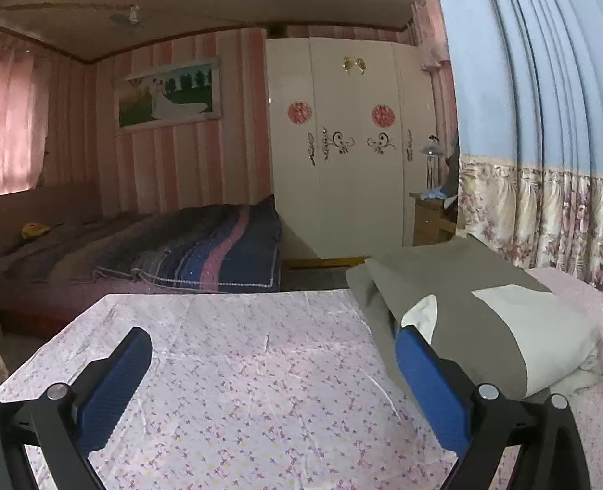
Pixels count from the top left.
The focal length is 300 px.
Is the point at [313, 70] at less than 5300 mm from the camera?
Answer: Yep
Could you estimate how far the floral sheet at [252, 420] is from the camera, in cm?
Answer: 24.0 cm
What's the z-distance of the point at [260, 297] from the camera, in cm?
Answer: 50.6 cm
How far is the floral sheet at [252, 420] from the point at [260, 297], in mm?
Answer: 278 mm
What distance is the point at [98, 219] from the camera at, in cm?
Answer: 261.9 cm
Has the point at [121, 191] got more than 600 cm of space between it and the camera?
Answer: Nope
